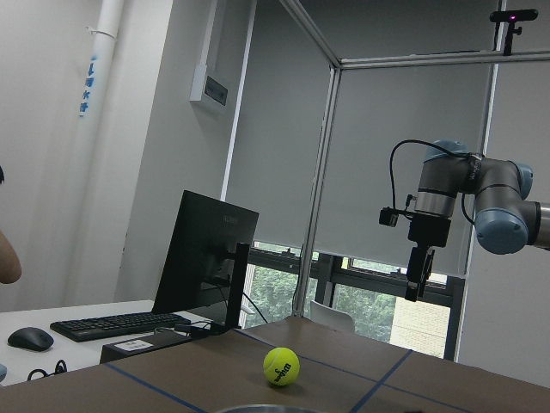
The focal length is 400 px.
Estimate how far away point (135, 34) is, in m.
2.405
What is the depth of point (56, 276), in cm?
228.0
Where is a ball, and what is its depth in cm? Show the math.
Location: (281, 363)
Opposite edges: (281, 348), (281, 385)
Size in pixels = 385 - 348 = 37 px
Real size ≈ 6.5 cm
Depth = focal length · real size / size in pixels = 400 · 6.5 / 37 = 70.3 cm
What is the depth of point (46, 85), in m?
2.295
